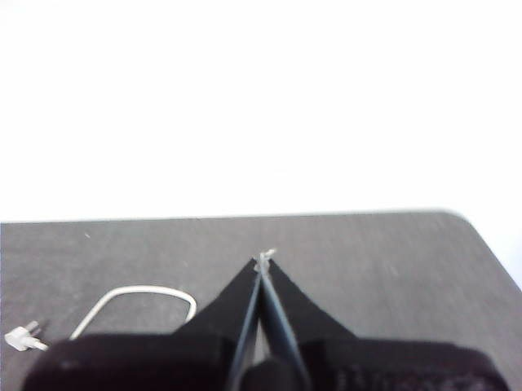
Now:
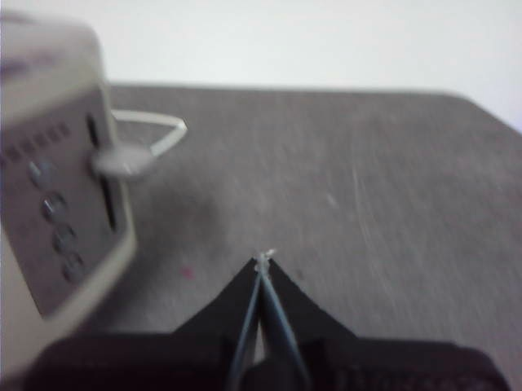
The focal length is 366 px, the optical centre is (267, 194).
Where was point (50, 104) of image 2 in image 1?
out of view
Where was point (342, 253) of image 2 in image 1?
out of view
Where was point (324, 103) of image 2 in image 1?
[336, 248]
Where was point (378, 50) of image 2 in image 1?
[388, 185]
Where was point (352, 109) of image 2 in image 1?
[364, 258]
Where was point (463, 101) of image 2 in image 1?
[475, 236]
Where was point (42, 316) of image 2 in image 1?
out of view
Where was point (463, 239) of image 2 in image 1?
out of view
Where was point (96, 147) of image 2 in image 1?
out of view
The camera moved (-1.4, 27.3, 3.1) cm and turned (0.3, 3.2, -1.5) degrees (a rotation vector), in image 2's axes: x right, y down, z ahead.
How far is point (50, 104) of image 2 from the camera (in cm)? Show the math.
Same point in image 1: out of view, so can't triangulate
Estimated depth ≈ 17.4 cm
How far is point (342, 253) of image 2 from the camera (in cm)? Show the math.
Same point in image 1: out of view, so can't triangulate
Estimated depth ≈ 32.3 cm
